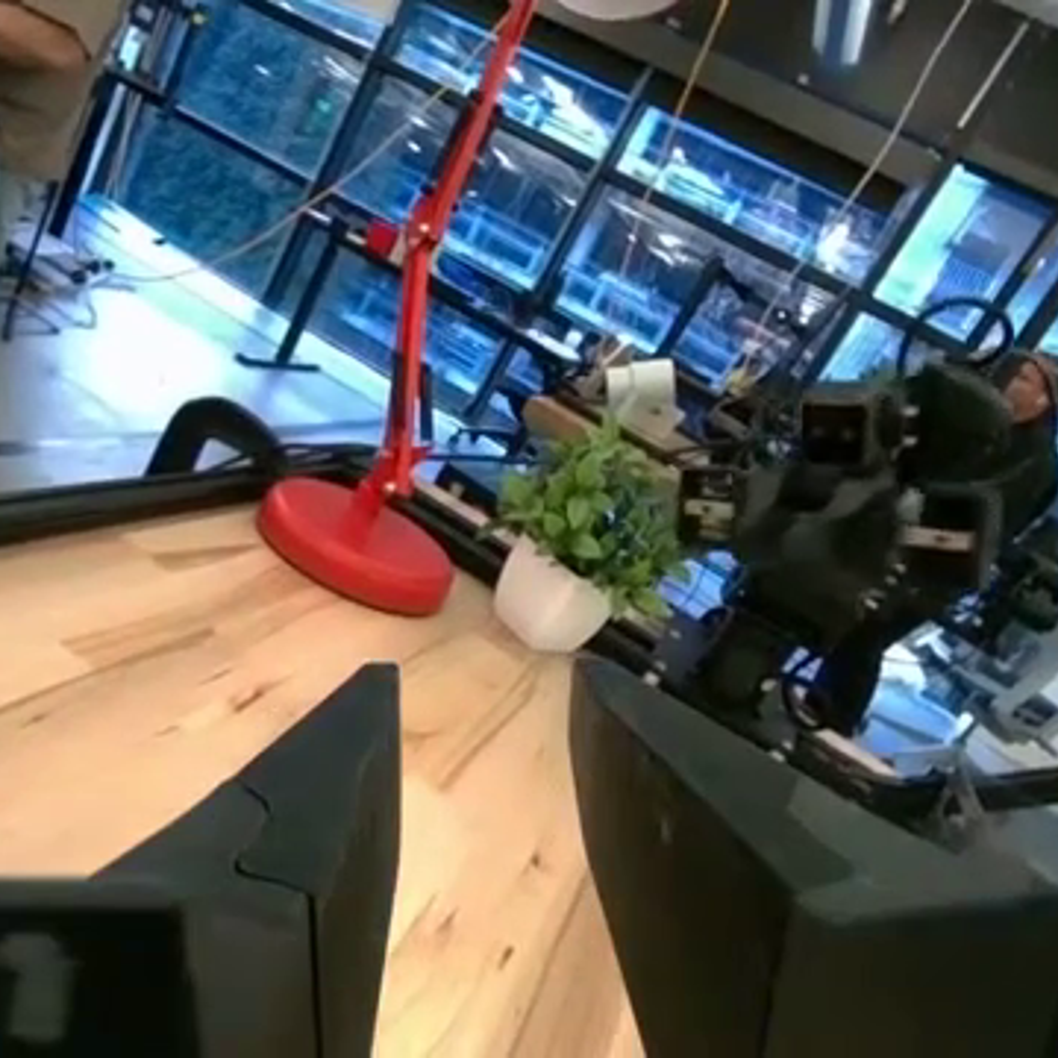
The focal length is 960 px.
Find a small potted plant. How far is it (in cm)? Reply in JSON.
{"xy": [589, 515], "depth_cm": 64.9}
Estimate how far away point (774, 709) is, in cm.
75.5
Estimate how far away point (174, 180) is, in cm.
487.2
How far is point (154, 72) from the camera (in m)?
4.704
